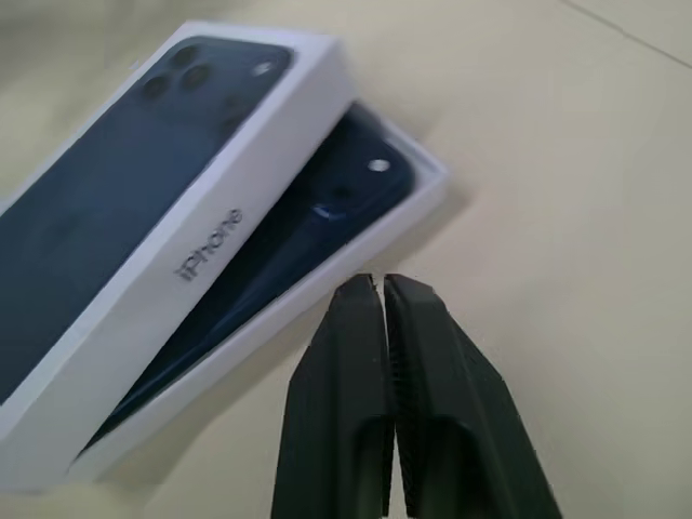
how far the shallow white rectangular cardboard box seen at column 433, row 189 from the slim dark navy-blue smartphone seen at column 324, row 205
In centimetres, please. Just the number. 4.0
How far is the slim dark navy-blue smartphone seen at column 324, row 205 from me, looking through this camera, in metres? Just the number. 0.142
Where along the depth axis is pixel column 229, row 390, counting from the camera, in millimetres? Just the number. 141
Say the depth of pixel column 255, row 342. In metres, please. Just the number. 0.140
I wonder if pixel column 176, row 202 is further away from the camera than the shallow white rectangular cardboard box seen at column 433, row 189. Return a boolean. False
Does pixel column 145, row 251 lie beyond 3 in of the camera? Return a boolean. True
